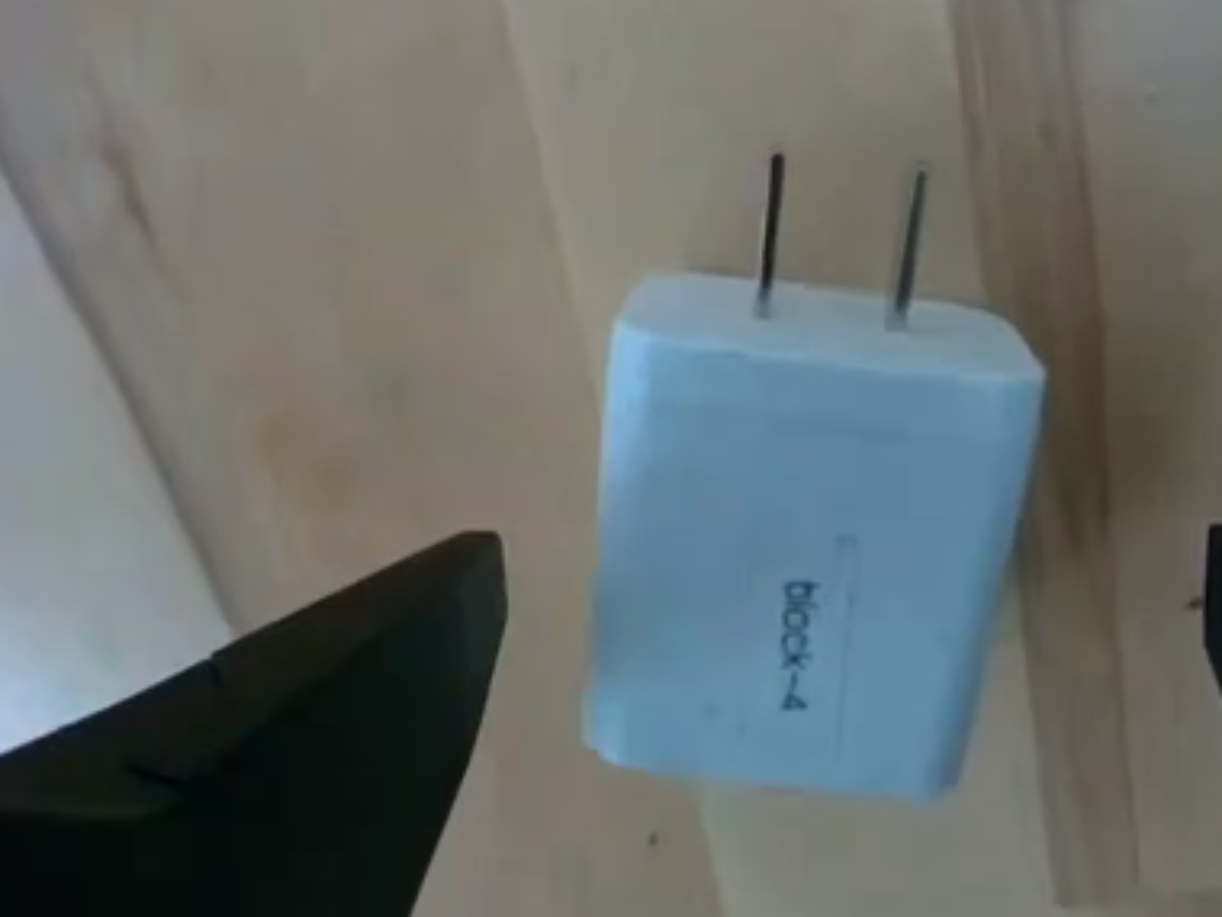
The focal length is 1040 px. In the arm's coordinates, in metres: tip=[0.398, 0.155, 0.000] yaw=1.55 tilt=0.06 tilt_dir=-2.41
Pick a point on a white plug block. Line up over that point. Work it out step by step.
White plug block: at (811, 538)
Spot straight below the gripper: (857, 568)
Error right in the image ≈ -0.004 m
Error up in the image ≈ 0.012 m
Image right, in the arm's axes = (cos(yaw), sin(yaw)) = (cos(1.55), sin(1.55)) = (0.021, 1.000)
Image up, in the arm's axes = (-sin(yaw), cos(yaw)) = (-1.000, 0.021)
Move = error right × image right + error up × image up = -0.004 × (0.021, 1.000) + 0.012 × (-1.000, 0.021) = (-0.012, -0.004) m
Target = tip + move = (0.398, 0.155) + (-0.012, -0.004) = (0.386, 0.151) m
Distance to move = √((-0.012)² + (-0.004)²) = 0.013 m
Lined up to begin with (within 0.02 m)? 0.013 < 0.02, so yes
